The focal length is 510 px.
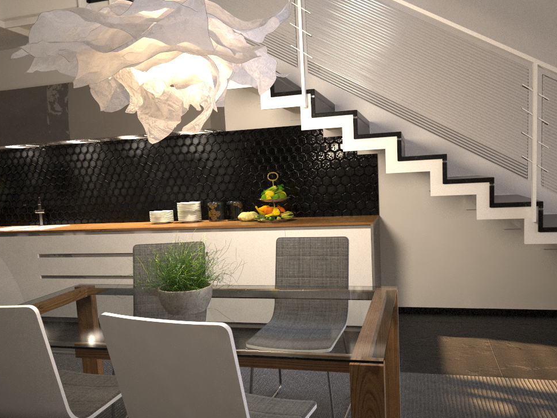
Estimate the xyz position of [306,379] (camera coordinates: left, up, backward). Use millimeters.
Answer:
(-175, -1062, -3108)

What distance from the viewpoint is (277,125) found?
4.65 meters

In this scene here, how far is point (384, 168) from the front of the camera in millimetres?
4426

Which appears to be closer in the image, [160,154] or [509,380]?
[509,380]

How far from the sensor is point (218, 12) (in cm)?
180

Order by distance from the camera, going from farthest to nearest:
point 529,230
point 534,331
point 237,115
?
point 237,115 → point 534,331 → point 529,230

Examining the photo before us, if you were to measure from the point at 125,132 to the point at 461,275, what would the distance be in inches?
128

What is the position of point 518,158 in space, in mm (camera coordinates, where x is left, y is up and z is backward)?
(-1534, 322, -3273)

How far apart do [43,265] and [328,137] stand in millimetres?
2901

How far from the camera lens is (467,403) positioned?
8.76 ft

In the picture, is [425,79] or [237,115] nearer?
[425,79]

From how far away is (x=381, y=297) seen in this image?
2.24 meters

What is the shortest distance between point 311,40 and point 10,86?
11.6ft

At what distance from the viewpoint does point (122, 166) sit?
5.09m

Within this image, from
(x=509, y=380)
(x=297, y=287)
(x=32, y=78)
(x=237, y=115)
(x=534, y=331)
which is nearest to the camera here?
(x=297, y=287)

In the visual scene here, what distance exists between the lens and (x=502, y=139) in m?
3.29

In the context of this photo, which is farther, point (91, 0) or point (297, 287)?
point (91, 0)

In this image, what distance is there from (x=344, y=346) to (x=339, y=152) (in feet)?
10.0

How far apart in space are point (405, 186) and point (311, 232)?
993 millimetres

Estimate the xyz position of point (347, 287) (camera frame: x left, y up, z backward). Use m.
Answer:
(-0.34, -0.39, -2.46)

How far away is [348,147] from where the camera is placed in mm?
3607

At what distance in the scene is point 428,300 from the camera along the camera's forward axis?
4.41 m

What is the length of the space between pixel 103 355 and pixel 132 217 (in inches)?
135
